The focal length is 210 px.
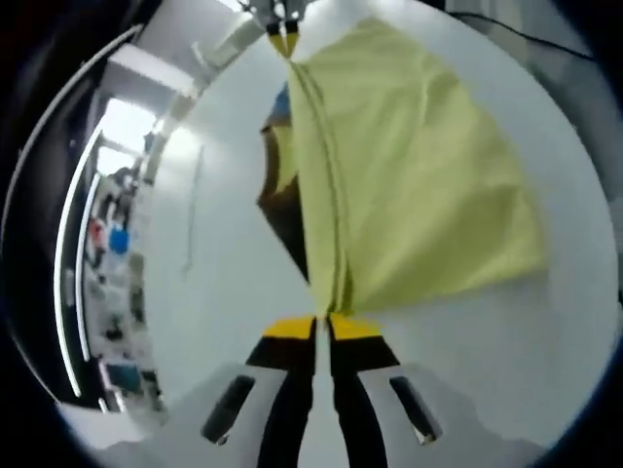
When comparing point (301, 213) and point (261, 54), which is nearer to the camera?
point (301, 213)

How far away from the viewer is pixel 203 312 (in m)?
0.272

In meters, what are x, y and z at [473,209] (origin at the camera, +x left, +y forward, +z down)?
(-0.103, 0.110, -0.013)

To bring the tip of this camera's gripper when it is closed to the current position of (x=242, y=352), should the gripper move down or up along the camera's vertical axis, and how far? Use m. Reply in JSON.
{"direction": "down", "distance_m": 0.101}

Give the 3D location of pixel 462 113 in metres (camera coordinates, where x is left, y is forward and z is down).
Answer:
(-0.116, 0.118, -0.092)

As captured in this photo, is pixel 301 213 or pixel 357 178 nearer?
pixel 357 178

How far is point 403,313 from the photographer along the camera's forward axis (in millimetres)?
129

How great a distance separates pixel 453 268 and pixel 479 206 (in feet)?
0.151

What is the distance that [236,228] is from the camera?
0.831 feet

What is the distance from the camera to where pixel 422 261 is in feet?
0.393

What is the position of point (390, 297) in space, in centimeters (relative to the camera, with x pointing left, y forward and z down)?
(-4.8, 12.9, 4.7)

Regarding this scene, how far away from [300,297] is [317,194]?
9.2cm

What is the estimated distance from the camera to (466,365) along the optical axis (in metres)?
0.092

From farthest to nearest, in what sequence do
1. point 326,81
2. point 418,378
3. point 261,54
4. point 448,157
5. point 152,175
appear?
point 152,175 > point 261,54 > point 326,81 > point 448,157 > point 418,378

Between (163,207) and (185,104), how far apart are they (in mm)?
3343

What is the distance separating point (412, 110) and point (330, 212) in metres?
0.116

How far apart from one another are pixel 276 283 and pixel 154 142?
291.8 centimetres

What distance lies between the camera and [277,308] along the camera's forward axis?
19.1 cm

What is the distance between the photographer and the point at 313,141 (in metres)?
0.187

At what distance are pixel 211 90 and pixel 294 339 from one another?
0.813m

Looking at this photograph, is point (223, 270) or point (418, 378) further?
point (223, 270)

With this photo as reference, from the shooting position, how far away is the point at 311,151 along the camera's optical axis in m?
0.185

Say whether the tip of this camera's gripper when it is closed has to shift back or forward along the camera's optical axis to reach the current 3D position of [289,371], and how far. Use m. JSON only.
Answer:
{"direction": "back", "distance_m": 0.062}

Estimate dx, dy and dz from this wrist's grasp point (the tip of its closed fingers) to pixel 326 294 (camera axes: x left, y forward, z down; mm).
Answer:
(-8, 18, -3)

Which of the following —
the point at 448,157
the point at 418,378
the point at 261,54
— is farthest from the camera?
the point at 261,54

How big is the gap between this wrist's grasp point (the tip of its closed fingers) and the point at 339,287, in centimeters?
2.6

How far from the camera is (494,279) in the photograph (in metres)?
0.096
